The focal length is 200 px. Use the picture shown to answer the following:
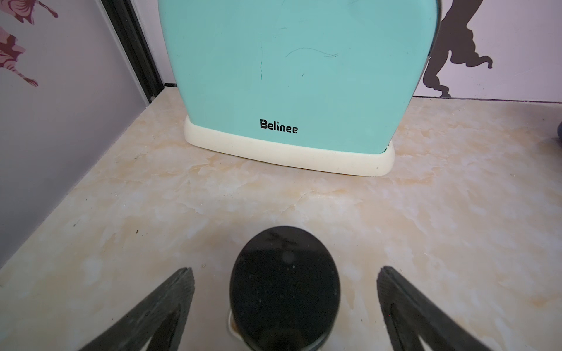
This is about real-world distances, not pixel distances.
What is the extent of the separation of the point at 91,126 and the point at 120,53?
0.141 metres

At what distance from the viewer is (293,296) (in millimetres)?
69

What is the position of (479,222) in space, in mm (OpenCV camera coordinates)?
(215, 56, 215)

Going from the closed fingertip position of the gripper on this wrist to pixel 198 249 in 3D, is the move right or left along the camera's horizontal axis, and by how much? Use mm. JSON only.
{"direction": "left", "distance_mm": 78}

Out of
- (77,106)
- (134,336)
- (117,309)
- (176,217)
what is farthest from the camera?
(77,106)

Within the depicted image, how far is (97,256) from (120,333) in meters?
0.159

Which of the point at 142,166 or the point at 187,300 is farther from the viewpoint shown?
the point at 142,166

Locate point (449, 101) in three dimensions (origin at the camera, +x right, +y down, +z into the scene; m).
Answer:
(0.332, -0.124, 0.393)

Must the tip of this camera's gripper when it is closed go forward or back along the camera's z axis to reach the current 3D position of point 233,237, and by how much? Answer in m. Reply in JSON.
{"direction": "forward", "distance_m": 0.094}

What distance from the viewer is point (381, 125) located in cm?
19.3

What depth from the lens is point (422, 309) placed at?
0.222ft

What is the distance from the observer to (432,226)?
208 mm

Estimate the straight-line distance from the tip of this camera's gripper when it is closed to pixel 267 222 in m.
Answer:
0.108

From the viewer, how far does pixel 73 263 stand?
16.7 cm

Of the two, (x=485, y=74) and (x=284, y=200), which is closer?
(x=284, y=200)

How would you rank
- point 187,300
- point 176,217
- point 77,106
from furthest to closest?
point 77,106 > point 176,217 > point 187,300

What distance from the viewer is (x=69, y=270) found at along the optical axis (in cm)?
16.3

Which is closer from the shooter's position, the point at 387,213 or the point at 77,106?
the point at 387,213

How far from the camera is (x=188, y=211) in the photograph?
20.5cm

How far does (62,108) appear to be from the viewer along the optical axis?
258 millimetres

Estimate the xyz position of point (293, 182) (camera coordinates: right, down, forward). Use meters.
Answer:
(0.012, 0.016, 0.239)

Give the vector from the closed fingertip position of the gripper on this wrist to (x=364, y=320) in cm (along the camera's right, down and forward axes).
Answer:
(6.2, 5.9, 5.6)

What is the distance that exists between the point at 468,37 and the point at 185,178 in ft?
1.771

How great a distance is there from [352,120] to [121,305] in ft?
0.795

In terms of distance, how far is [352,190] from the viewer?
233mm

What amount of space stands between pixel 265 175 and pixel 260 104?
0.267 ft

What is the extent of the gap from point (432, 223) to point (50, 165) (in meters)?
0.455
